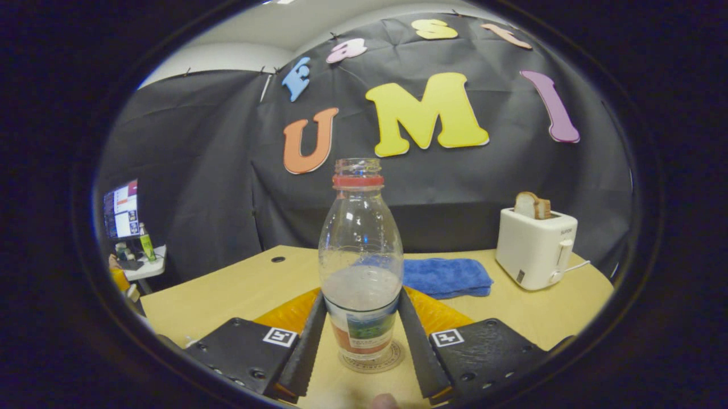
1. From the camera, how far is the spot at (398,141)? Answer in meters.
Along the camera's viewing axis, the spot at (398,141) is 0.557 m out.
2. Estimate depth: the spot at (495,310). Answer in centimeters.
Relative to the camera, the spot at (495,310) sits at a depth of 23.0 cm.
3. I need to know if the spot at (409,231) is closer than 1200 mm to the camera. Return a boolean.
true
